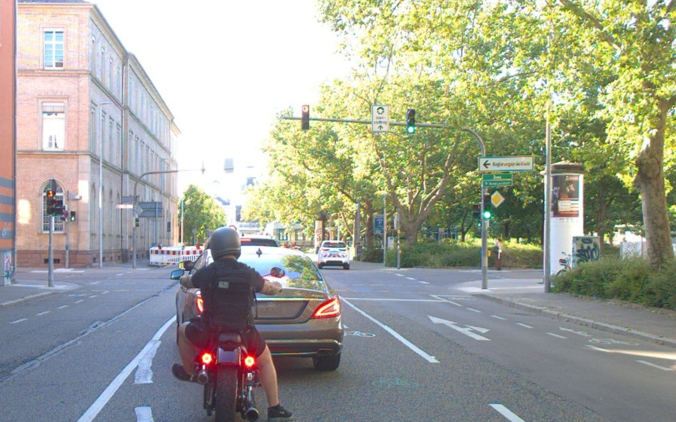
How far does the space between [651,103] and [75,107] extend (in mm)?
34187

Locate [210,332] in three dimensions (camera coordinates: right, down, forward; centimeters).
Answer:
(-103, 94, 711)

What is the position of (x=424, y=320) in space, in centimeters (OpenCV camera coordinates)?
(171, 209, 1788)

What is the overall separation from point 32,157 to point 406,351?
127 ft

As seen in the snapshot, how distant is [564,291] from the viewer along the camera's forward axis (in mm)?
26085

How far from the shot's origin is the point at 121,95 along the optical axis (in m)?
59.0

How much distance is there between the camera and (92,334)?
14.9 metres

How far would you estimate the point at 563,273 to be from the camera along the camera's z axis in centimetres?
2685

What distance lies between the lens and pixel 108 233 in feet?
177

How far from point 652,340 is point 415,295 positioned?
11477mm

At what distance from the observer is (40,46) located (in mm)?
47325

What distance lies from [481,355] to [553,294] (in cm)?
1364

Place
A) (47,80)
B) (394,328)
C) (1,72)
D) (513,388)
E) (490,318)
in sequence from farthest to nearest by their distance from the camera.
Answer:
(47,80) > (1,72) > (490,318) > (394,328) > (513,388)

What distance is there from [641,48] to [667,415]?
12483 mm

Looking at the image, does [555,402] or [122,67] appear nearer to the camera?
[555,402]

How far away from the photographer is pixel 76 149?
47.4m

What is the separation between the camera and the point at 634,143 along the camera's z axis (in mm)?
22259

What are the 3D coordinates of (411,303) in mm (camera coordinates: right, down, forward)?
(1891, 2281, 23060)

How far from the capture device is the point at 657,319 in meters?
18.0

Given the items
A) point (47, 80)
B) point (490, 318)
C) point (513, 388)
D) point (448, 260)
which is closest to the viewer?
point (513, 388)

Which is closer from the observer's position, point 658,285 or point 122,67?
point 658,285

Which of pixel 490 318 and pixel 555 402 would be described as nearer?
pixel 555 402

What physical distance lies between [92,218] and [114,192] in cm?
673
